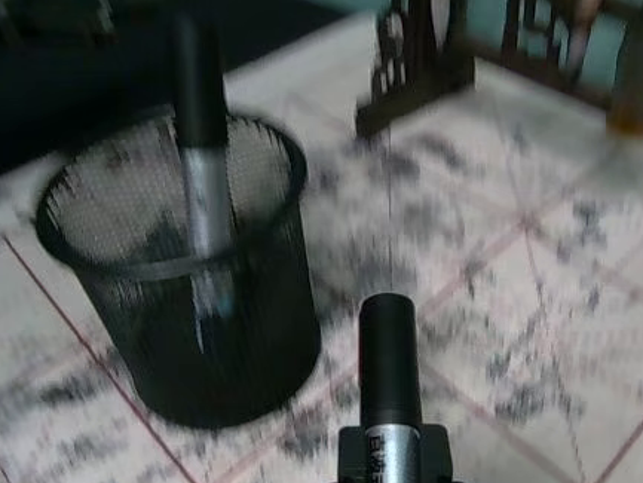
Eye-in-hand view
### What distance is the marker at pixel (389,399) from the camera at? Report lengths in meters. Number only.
0.152

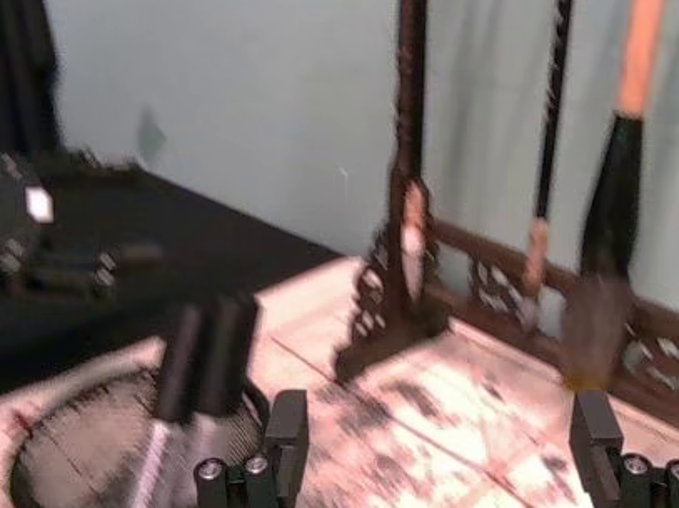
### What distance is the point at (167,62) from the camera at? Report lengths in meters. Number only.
0.861

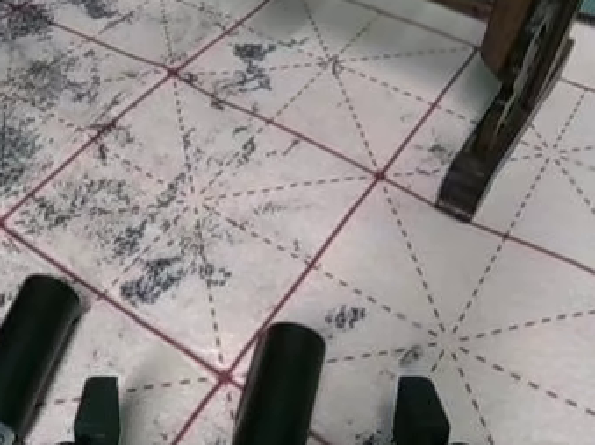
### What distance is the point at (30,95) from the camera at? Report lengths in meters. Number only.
0.282

